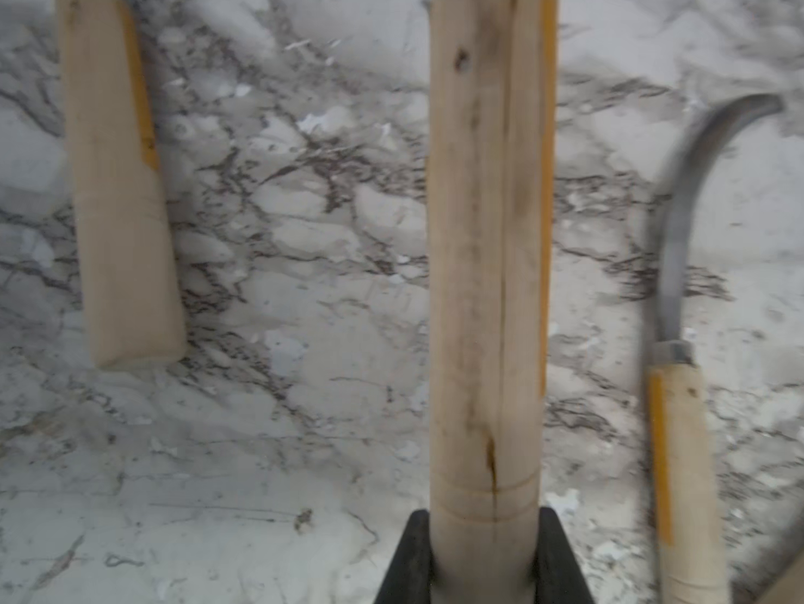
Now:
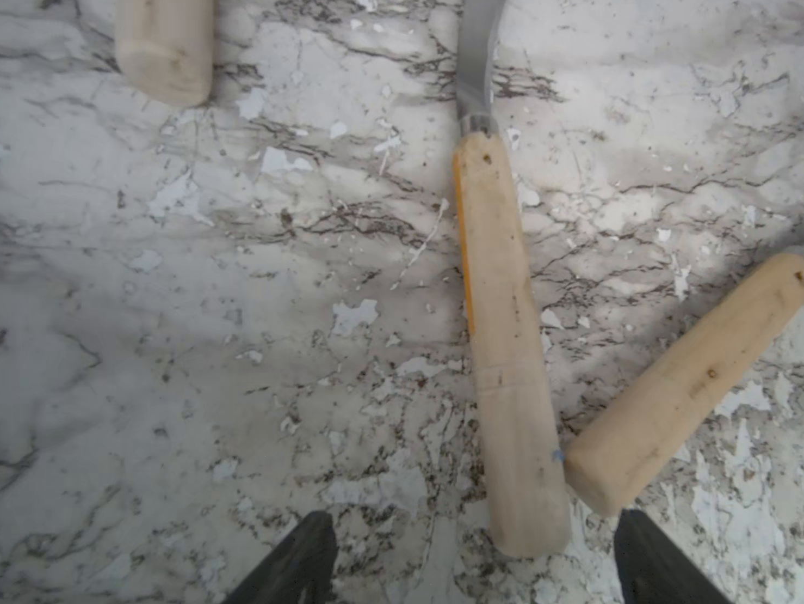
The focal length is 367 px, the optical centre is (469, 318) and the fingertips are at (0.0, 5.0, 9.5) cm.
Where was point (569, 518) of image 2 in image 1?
out of view
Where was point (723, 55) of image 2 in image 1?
out of view
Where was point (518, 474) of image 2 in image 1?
out of view
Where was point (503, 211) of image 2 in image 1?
[704, 441]
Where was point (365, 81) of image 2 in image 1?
[573, 281]
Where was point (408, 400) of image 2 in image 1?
[600, 579]
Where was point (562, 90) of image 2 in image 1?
[731, 289]
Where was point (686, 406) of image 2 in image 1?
out of view
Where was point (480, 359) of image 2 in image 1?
[678, 570]
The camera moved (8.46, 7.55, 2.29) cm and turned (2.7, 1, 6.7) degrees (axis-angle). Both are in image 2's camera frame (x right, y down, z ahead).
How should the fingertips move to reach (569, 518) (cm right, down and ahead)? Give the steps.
Same point in image 1: out of view, so can't triangulate
Depth by eye ≈ 10.8 cm
Right of the camera ≈ 2.9 cm
Down from the camera ≈ 5.5 cm
From the fingertips = (right, down, depth) − fingertips = (2.9, 5.5, 10.8) − (0.0, 5.0, 9.5) = (2.9, 0.5, 1.3) cm
Between the fingers? maybe
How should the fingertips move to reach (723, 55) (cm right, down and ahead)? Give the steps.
Same point in image 1: out of view, so can't triangulate
Depth by eye ≈ 18.8 cm
Right of the camera ≈ 13.0 cm
Down from the camera ≈ -12.6 cm
From the fingertips = (right, down, depth) − fingertips = (13.0, -12.6, 18.8) − (0.0, 5.0, 9.5) = (13.0, -17.6, 9.3) cm
Between the fingers? no
